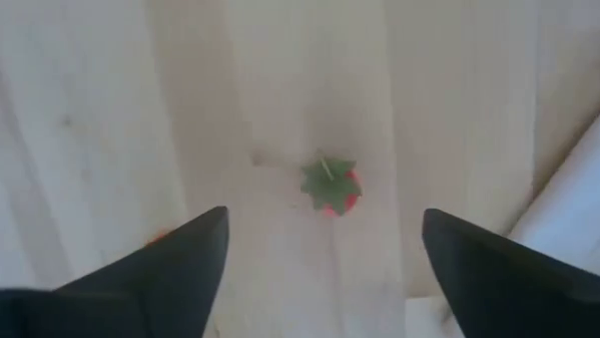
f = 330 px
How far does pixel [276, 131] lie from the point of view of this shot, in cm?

roughly 20.3 centimeters

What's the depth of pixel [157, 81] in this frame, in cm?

roughly 19.5 centimeters

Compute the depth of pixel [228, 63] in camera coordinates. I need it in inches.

roughly 7.6 inches

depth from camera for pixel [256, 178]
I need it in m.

roughly 0.209 meters

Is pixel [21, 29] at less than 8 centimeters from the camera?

no

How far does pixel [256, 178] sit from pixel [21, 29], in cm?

roughly 16.1 centimeters

